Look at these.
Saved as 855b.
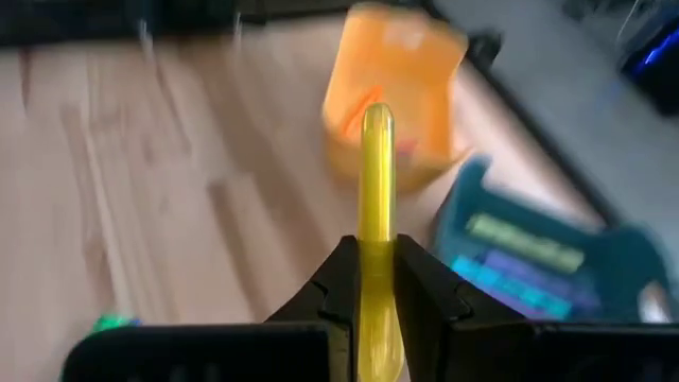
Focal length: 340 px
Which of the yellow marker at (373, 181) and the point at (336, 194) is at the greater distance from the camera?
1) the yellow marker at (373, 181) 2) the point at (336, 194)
2

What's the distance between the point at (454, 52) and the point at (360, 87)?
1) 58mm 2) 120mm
2

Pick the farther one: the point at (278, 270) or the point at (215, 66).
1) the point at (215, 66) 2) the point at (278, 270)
1

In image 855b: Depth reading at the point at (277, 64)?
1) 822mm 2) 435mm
2

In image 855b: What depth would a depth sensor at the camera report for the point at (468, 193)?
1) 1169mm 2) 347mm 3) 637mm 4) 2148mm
2

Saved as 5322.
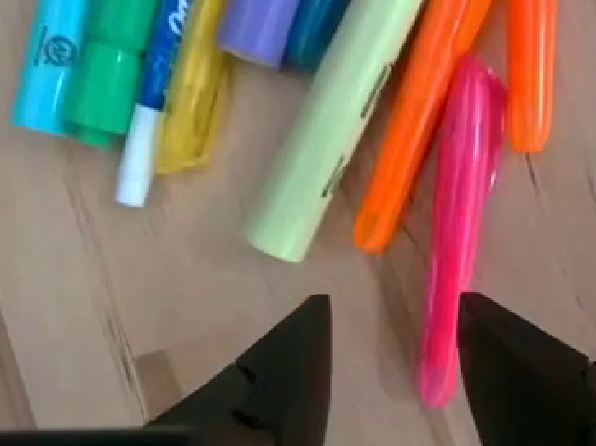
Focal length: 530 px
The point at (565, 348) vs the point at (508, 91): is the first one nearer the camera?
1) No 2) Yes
2

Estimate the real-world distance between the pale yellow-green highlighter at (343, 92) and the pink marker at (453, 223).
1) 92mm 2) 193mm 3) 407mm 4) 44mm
4

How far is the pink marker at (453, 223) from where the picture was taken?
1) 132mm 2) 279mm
1

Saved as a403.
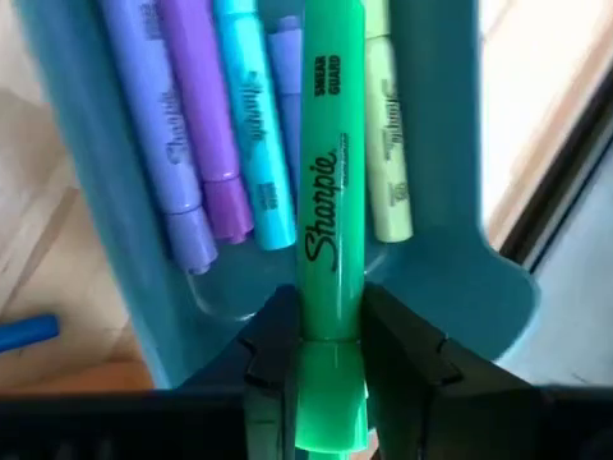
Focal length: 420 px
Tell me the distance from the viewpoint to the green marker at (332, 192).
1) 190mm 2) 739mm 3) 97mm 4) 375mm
3

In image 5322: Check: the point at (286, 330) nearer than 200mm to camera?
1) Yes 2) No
1

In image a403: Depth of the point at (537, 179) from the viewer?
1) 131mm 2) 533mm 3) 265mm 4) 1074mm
3

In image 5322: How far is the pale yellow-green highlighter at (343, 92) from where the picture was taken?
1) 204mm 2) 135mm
2

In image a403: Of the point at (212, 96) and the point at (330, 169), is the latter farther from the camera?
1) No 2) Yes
1

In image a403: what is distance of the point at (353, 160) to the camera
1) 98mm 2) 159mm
1

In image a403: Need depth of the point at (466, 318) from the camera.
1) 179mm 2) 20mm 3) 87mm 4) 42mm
1

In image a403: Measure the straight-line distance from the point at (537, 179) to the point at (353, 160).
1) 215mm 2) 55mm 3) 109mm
1

